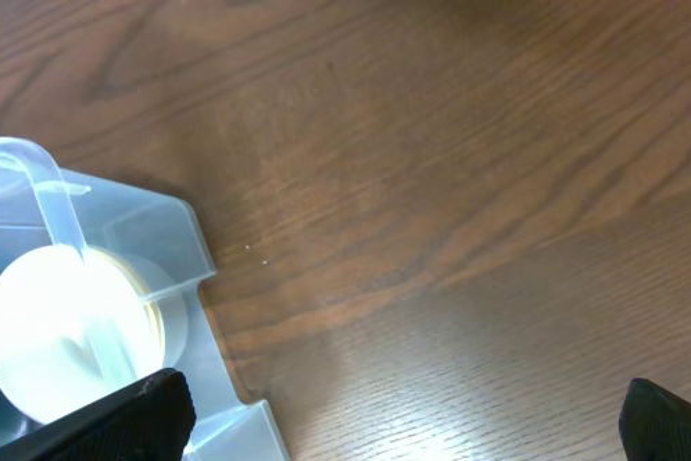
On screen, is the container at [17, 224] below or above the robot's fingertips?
above
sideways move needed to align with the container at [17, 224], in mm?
309 mm to the left
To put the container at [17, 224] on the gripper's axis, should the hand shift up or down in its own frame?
down
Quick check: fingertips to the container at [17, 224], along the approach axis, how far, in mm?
260 mm
